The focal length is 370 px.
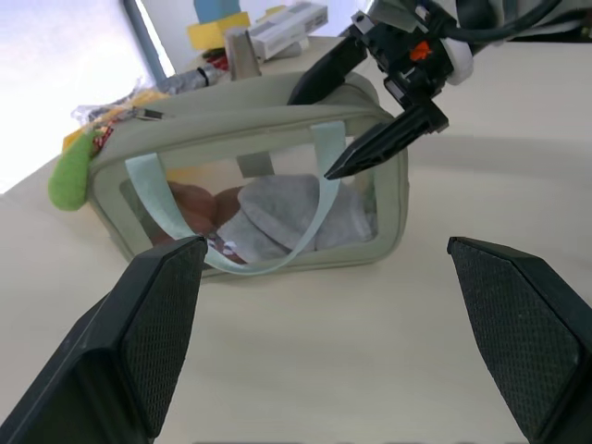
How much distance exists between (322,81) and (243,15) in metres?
0.644

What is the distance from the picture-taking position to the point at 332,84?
0.282 metres

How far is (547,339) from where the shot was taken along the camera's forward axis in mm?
65

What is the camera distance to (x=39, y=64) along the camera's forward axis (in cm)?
75.9

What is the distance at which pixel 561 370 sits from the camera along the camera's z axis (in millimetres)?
61

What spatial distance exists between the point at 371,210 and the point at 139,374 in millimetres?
276

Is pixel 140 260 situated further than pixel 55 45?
No

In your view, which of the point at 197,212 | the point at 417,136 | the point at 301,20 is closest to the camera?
the point at 417,136

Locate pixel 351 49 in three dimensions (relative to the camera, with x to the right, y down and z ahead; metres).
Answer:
(0.041, -0.130, 0.272)

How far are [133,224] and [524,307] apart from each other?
1.013 ft

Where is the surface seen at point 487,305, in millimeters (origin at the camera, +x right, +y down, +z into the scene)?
(44, 19, 84)

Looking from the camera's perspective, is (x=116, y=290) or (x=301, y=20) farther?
(x=301, y=20)

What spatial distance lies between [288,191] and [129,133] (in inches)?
5.61

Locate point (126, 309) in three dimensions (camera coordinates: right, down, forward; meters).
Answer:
(-0.030, 0.015, 0.063)

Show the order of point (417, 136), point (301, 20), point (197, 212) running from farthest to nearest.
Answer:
point (301, 20) > point (197, 212) > point (417, 136)

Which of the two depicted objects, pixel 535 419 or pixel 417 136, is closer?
pixel 535 419

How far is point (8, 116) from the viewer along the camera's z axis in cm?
73.3

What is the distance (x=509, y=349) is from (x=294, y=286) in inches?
10.64

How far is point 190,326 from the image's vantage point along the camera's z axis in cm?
8.8

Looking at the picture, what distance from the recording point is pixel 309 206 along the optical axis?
33.6cm

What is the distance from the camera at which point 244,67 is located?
0.661 metres

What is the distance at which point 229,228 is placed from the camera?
13.42 inches

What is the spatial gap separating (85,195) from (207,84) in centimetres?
46.4
